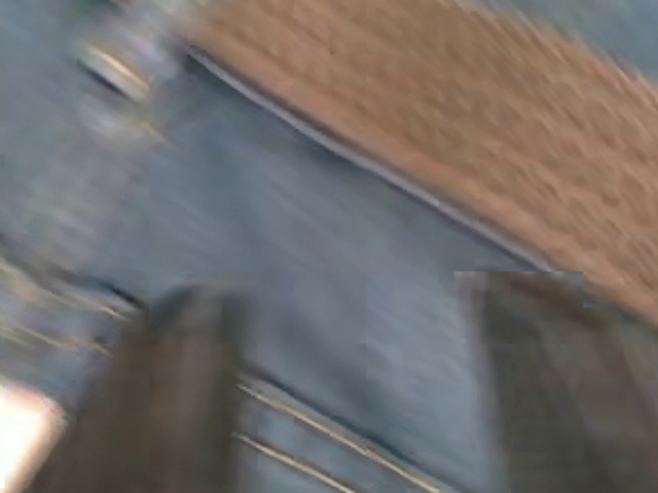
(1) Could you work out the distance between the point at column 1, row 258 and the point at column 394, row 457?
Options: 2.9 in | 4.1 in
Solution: 2.9 in
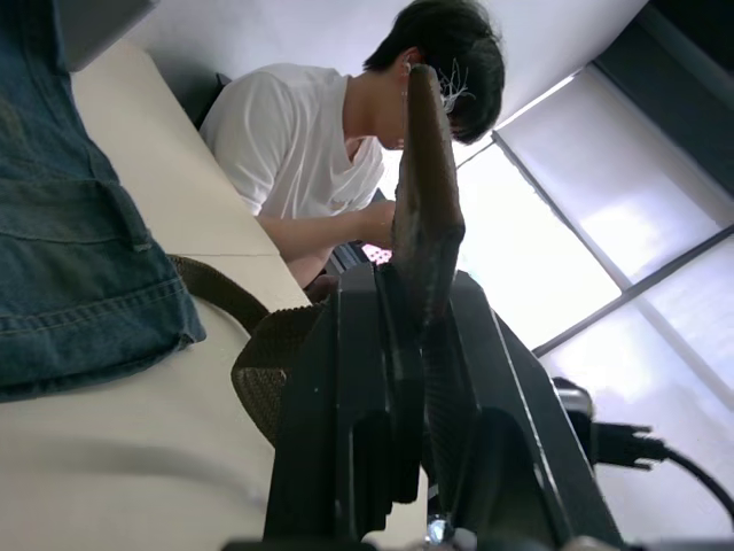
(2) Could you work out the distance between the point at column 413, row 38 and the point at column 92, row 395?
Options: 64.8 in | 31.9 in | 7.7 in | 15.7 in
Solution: 31.9 in
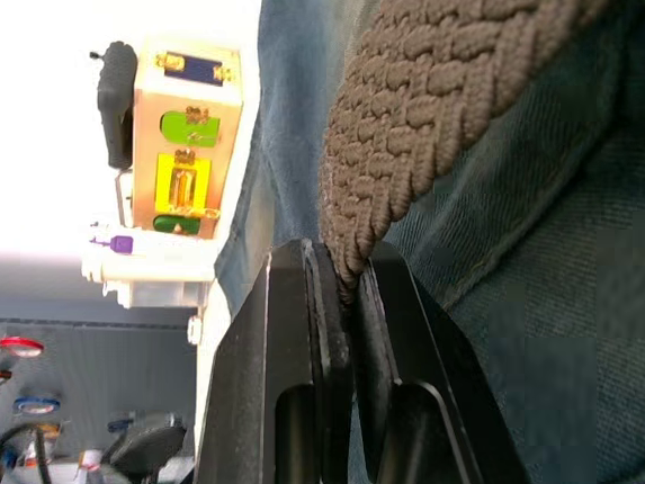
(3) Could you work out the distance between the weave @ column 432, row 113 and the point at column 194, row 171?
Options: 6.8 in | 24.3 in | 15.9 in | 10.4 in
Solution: 24.3 in
